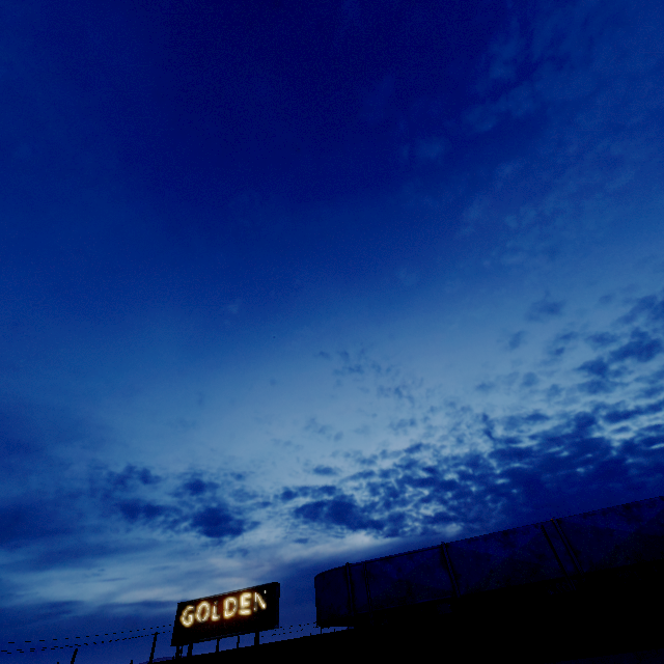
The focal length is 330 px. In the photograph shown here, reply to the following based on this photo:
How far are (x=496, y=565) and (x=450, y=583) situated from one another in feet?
1.42

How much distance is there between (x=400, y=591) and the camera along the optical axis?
3080 millimetres

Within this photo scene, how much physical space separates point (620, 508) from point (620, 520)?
9 cm

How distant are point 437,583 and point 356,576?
0.79m

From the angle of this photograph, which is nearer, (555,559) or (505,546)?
(555,559)

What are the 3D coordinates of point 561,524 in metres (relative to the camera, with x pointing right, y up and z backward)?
(2.01, -1.68, -2.90)

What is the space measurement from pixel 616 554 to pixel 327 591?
2583 millimetres

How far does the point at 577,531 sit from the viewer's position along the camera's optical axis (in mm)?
2832

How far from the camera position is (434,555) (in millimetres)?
3145

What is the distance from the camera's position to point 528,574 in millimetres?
2797

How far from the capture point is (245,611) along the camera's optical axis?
47.9 feet

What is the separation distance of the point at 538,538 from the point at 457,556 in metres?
0.73

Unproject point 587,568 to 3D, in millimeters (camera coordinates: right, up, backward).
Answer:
(2061, -1902, -2676)

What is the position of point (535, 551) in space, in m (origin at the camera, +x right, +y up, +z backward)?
(1.76, -1.89, -2.87)

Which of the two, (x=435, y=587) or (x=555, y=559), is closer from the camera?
(x=555, y=559)

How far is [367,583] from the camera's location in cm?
320

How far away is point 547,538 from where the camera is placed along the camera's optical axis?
288 cm

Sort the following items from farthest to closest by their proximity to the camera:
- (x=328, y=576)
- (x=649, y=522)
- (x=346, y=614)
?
(x=328, y=576)
(x=346, y=614)
(x=649, y=522)

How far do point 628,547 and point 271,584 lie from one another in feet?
53.7

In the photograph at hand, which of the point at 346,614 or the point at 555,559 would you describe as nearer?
the point at 555,559

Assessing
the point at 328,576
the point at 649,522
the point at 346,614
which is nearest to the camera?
the point at 649,522

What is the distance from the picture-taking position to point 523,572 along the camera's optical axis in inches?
111

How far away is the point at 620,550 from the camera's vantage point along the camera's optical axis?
266 centimetres
